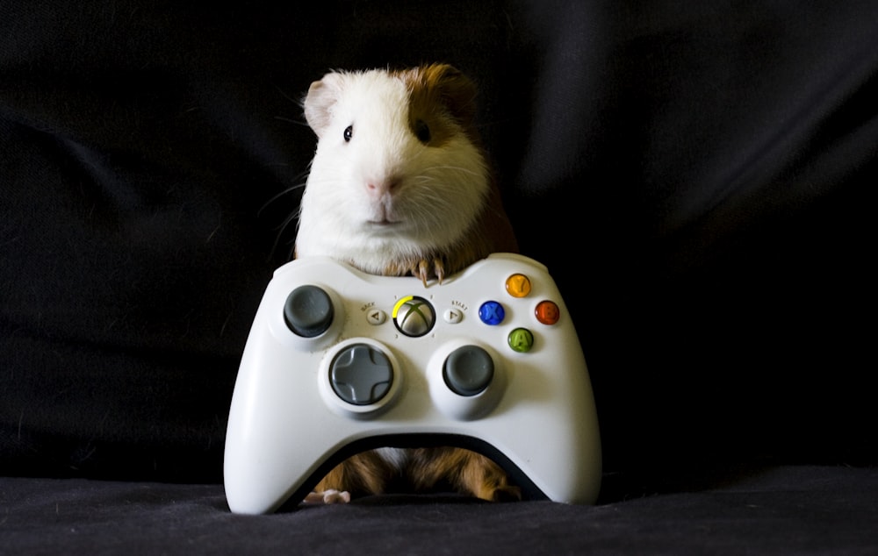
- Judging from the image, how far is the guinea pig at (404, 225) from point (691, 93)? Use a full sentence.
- A string stretched from the guinea pig at (404, 225) to point (691, 93) would measure 21.9 cm.
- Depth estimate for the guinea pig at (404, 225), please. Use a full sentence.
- The guinea pig at (404, 225) is at a depth of 54.4 cm.
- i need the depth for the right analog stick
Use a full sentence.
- The z-distance from the camera to the right analog stick is 51.3 cm.
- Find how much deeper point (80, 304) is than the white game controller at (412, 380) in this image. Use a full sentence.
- The distance from the camera to point (80, 304) minus the distance to the white game controller at (412, 380) comes out to 11.4 cm.
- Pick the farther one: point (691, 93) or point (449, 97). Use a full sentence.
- Ranking point (691, 93) and point (449, 97) by depth, the farther comes out as point (691, 93).
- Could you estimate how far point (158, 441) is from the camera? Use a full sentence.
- Point (158, 441) has a depth from the camera of 63.5 cm.
